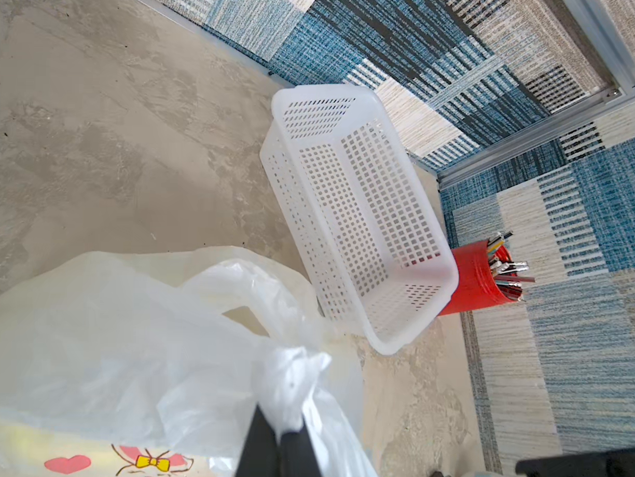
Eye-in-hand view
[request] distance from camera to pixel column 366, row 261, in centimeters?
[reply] 64 cm
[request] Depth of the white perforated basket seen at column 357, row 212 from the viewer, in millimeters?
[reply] 659 mm
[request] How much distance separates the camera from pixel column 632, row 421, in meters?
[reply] 0.63 m
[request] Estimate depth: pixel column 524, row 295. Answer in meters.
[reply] 0.79 m
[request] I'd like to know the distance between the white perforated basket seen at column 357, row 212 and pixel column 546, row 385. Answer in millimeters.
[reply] 476 mm
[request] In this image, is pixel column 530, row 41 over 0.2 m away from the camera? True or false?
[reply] true
